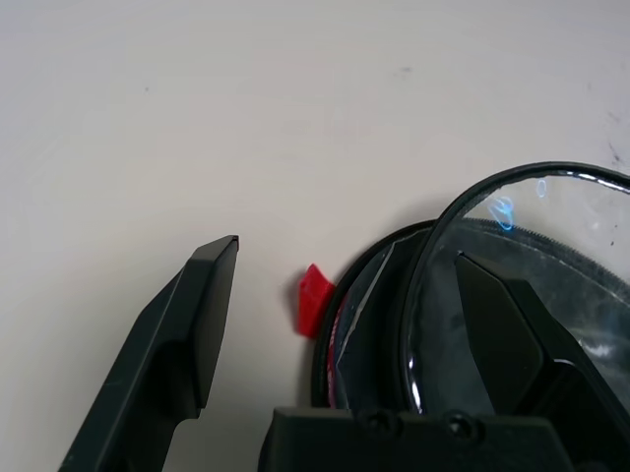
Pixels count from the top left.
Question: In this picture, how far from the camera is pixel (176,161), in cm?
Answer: 19.2 cm

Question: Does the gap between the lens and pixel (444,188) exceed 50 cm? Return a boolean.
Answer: false

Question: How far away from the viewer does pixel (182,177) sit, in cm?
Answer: 18.9 cm

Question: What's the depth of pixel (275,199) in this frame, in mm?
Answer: 195 mm

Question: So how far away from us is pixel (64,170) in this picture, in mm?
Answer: 181 mm

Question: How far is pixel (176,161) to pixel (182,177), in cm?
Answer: 1.0 cm

